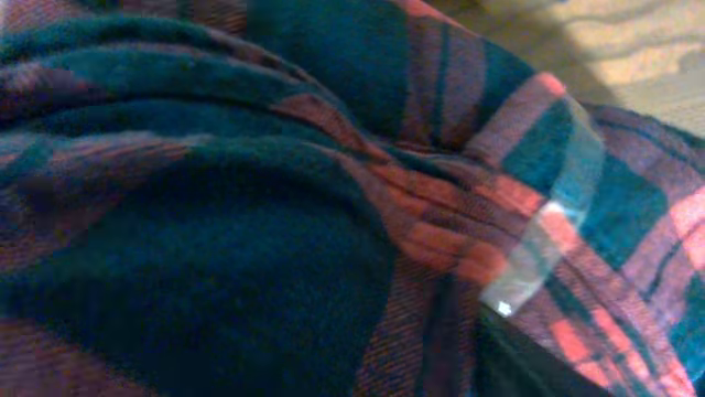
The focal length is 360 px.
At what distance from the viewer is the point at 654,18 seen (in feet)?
0.74

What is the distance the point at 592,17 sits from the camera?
216mm

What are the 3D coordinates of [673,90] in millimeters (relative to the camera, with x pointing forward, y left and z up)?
(237, -217, 71)

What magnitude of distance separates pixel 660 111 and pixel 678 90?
1.9 cm

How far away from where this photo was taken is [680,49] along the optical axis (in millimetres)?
234

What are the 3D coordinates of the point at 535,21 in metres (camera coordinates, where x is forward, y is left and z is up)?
(0.208, -0.110, 0.103)

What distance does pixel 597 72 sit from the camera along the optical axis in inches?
8.75

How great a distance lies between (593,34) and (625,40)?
0.082 feet

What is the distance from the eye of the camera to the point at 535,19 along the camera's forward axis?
8.18 inches

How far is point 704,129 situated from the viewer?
9.74 inches

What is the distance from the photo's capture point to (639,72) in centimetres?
22.9

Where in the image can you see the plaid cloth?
(275, 199)

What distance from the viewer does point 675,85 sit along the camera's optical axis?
0.24m
